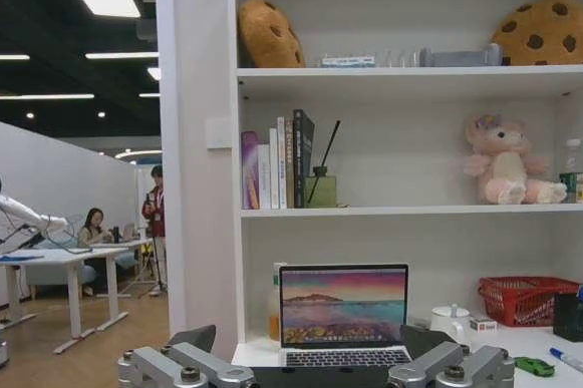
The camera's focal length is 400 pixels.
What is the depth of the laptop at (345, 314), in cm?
93.7
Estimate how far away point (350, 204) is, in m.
1.23
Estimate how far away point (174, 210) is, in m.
1.22
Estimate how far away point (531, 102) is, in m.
1.21
